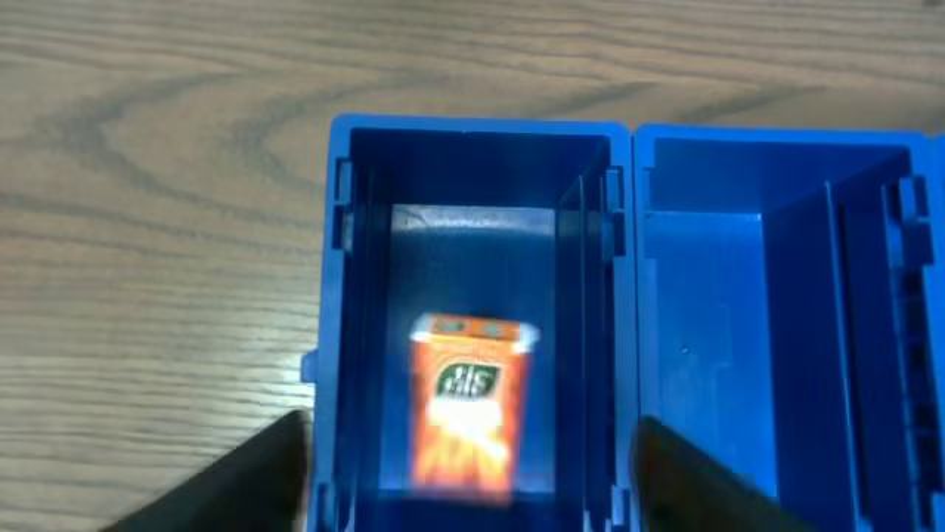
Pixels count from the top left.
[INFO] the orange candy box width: 1.7in
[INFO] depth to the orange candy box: 6.9in
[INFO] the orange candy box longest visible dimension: 2.6in
